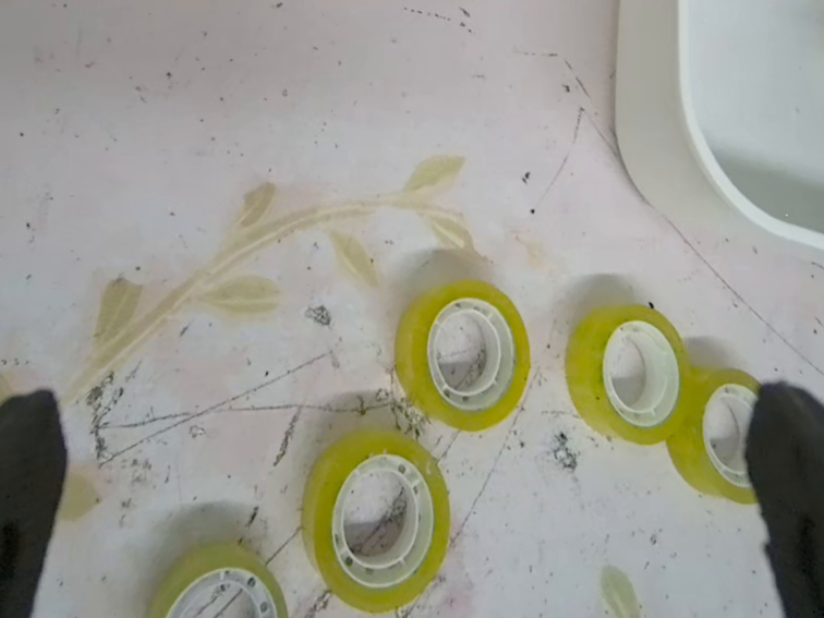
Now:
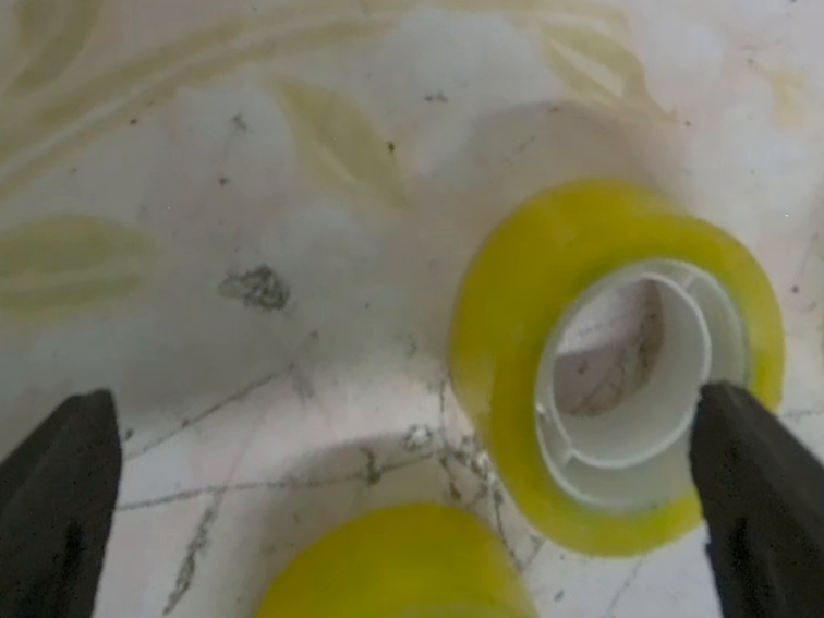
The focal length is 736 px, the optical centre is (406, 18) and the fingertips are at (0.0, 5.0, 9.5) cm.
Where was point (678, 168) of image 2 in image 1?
[490, 281]
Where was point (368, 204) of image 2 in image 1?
[363, 284]
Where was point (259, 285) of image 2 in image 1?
[320, 313]
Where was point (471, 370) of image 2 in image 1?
[405, 362]
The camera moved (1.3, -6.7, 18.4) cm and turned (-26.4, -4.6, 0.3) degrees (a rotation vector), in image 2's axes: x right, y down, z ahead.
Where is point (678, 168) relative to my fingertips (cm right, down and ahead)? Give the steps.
In image 1: (490, 281)
Lens distortion: small, but non-square pixels can throw off triangulation
Depth by eye ≈ 12.5 cm
Right of the camera = (x - centre x) * depth / focal length = (678 - 406) * 12.5 / 736 = 4.6 cm
Down from the camera = (y - centre y) * depth / focal length = (168 - 18) * 12.5 / 736 = 2.5 cm
Offset = (right, down, depth) - fingertips = (4.6, 2.5, 12.5) - (0.0, 5.0, 9.5) = (4.6, -2.5, 3.0) cm
Between the fingers? no
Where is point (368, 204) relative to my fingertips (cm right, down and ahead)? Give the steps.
In image 1: (363, 284)
Lens distortion: small, but non-square pixels can throw off triangulation
Depth by eye ≈ 11.1 cm
Right of the camera ≈ -0.6 cm
Down from the camera ≈ 2.6 cm
Offset = (right, down, depth) - fingertips = (-0.6, 2.6, 11.1) - (0.0, 5.0, 9.5) = (-0.6, -2.4, 1.6) cm
Between the fingers? no
